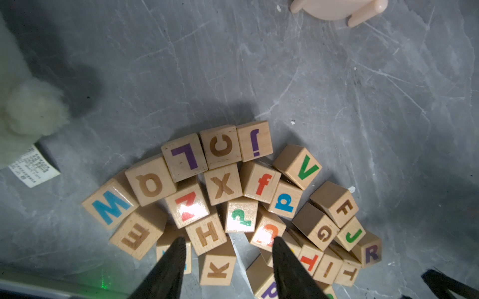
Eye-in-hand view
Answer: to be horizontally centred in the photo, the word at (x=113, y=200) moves right.
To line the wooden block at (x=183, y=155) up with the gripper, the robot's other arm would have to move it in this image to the right.
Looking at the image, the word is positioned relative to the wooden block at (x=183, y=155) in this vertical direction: down.
